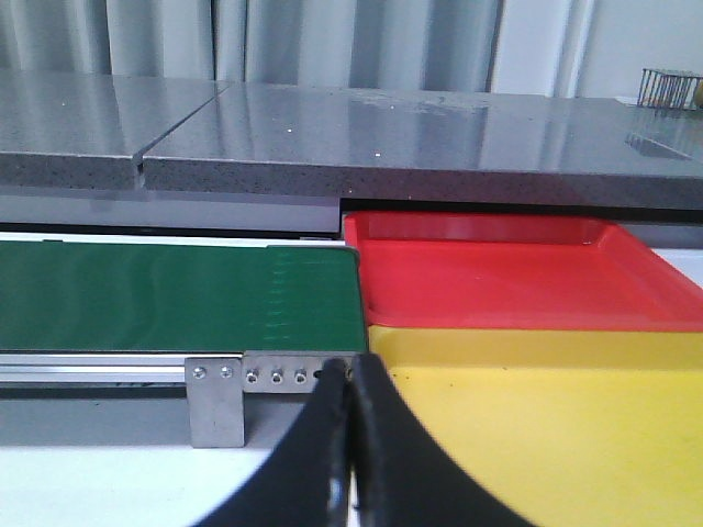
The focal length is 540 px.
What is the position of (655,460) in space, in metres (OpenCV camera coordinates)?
(0.195, 0.133, 0.346)

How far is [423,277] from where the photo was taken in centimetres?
56.4

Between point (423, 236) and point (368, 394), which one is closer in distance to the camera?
point (368, 394)

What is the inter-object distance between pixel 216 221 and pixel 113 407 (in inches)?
11.87

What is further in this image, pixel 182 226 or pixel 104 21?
pixel 104 21

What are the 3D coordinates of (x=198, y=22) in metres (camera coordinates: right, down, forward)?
(-0.296, -0.451, 1.078)

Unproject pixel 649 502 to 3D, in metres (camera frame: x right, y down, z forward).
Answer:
(0.175, 0.146, 0.316)

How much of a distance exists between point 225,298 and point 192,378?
0.071 metres

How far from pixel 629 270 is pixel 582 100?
0.649 m

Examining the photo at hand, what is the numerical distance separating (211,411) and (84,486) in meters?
0.081

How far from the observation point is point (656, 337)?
0.426 metres

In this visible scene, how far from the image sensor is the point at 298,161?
59.9cm

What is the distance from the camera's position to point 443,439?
14.06 inches

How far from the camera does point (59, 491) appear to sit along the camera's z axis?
313mm

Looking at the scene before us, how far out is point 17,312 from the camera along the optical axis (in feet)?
1.155

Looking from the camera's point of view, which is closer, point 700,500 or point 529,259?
point 700,500

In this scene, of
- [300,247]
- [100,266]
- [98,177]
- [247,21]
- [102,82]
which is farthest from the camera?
[247,21]

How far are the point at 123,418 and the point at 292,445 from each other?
334mm

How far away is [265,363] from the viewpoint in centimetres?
32.2

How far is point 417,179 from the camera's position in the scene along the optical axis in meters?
0.604

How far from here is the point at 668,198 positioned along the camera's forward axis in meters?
0.620

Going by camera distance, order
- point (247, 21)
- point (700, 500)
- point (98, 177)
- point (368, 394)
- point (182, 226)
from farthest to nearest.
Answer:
1. point (247, 21)
2. point (182, 226)
3. point (98, 177)
4. point (700, 500)
5. point (368, 394)

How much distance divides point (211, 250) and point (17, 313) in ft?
0.470
